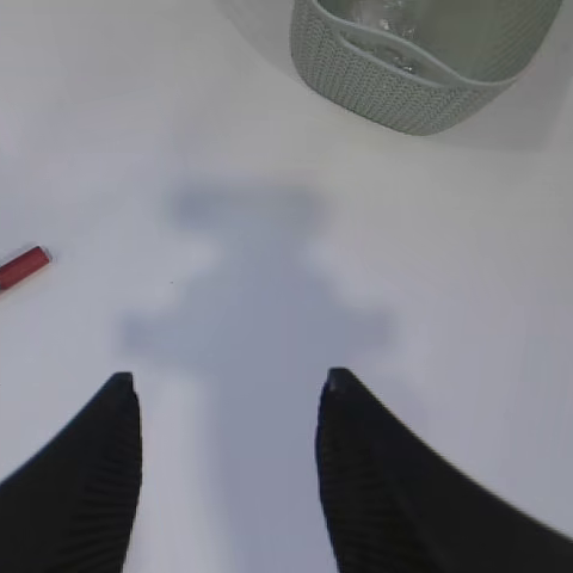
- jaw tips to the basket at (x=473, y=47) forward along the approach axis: 36 centimeters
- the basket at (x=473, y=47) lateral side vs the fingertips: right
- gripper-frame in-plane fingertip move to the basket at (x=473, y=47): 19 centimeters right; 4 centimeters up
